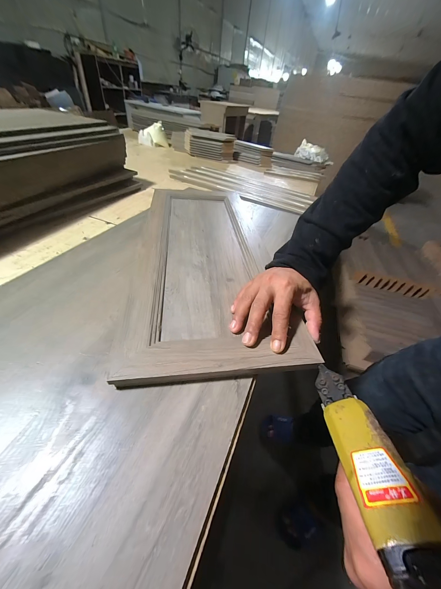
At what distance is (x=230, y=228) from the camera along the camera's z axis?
0.472 metres

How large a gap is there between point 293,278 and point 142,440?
0.238 meters

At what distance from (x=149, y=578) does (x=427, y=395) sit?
0.489 meters

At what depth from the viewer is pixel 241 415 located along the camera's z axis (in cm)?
21.6

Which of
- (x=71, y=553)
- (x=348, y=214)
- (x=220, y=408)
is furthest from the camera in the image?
(x=348, y=214)

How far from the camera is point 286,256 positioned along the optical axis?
0.314 meters

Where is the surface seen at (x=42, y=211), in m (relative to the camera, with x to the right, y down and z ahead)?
(-0.354, -0.164, 0.423)

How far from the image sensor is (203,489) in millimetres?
171

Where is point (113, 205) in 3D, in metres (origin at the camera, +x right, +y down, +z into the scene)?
(-0.268, -0.223, 0.535)

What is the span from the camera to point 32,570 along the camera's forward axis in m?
0.133

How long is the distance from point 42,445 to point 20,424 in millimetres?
30

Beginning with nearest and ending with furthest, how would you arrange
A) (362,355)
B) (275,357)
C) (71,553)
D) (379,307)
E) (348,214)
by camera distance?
1. (71,553)
2. (275,357)
3. (348,214)
4. (362,355)
5. (379,307)

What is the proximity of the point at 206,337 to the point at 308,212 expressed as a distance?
234 millimetres

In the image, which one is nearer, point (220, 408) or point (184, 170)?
point (220, 408)

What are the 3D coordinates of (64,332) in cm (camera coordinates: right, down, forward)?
(-18.9, 4.6, 25.9)

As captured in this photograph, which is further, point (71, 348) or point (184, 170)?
point (184, 170)

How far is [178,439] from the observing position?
19.1 centimetres

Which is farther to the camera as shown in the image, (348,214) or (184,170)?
(184,170)

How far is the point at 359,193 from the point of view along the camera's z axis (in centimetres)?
26.9

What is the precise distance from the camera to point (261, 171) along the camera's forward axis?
902 mm

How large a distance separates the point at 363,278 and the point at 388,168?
1.290 metres

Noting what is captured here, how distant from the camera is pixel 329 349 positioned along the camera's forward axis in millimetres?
1319

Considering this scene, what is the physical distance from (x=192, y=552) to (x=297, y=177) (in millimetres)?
1045
